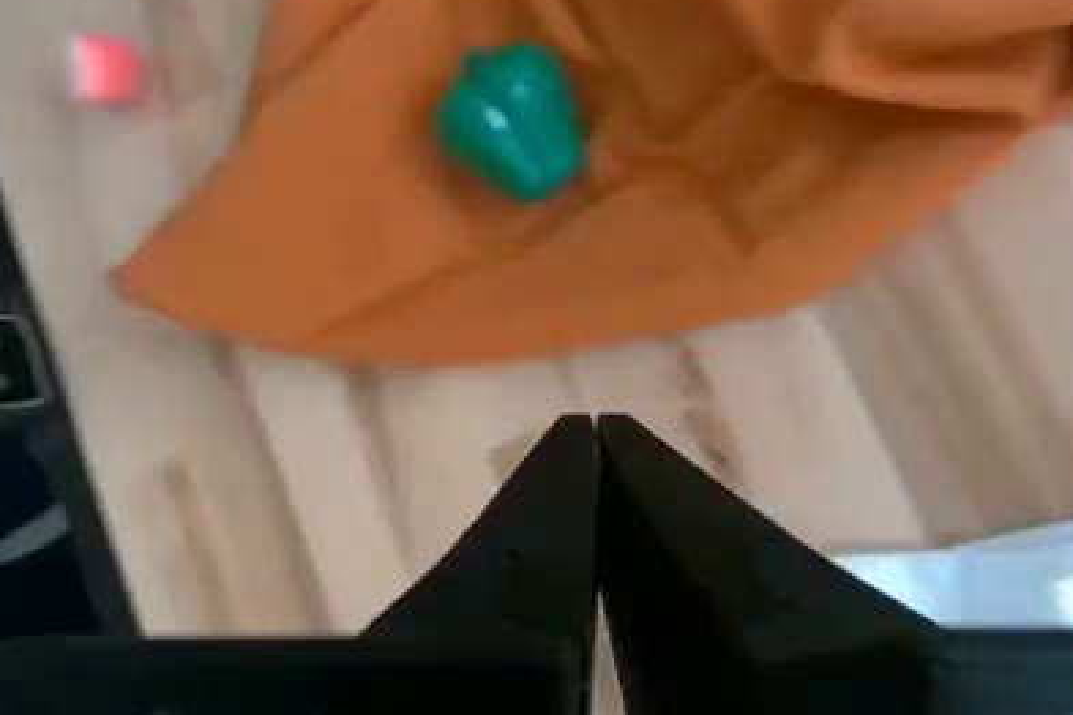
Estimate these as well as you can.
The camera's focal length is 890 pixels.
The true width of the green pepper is 48 mm.
